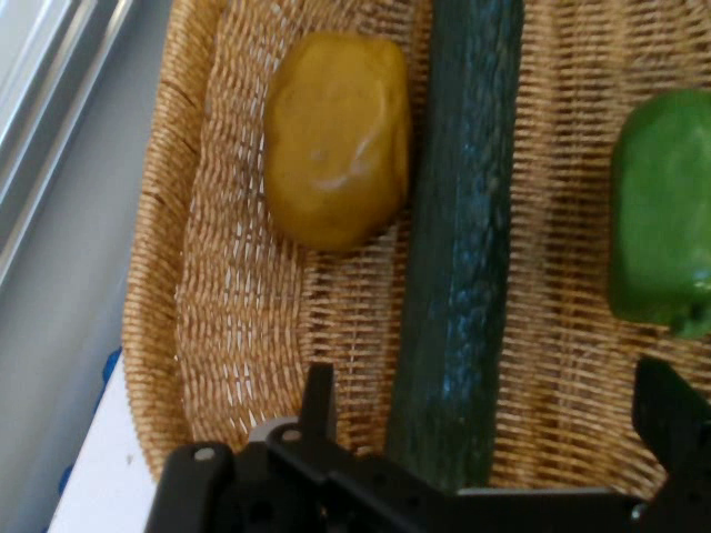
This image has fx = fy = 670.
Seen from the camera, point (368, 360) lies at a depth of 27.9 cm.
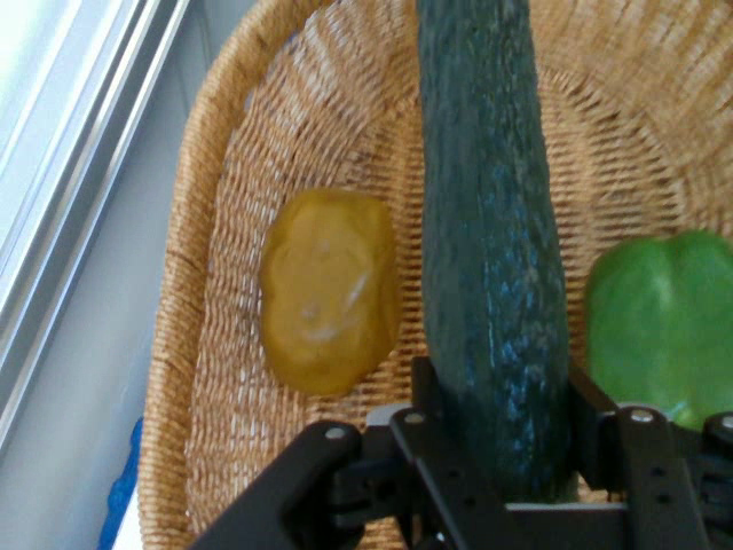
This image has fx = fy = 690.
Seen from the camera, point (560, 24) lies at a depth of 32.2 cm.
